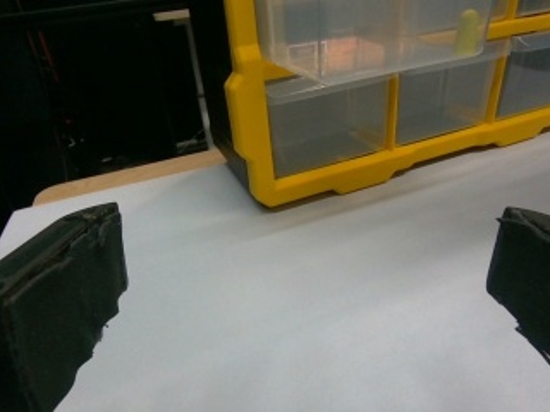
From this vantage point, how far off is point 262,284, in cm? 24.7
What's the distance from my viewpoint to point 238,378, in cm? 18.9
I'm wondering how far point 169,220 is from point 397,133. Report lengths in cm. 22.0
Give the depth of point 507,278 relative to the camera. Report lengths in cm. 7.3
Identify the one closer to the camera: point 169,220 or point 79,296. point 79,296
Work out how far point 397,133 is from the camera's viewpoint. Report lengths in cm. 34.2
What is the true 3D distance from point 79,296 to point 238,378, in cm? 13.8
